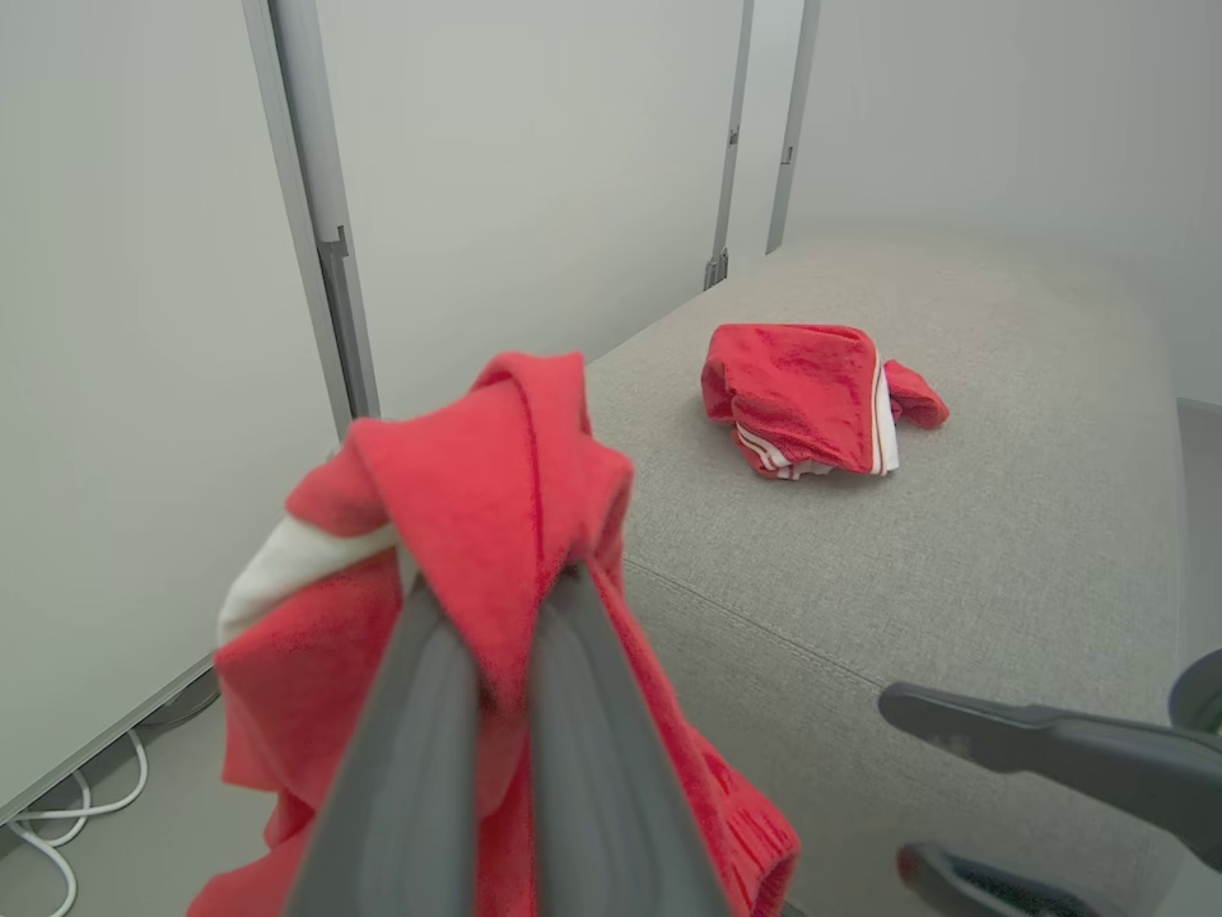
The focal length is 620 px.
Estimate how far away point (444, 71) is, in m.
0.741
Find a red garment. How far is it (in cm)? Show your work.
Location: (802, 390)
Opposite edges: (704, 401), (942, 401)
Size in pixels = 942 - 704 = 238 px
Real size ~ 19.1 cm
Depth = focal length * real size / size in pixels = 620 * 19.1 / 238 = 49.8 cm
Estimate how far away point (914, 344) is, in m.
0.654
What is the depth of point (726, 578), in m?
0.428
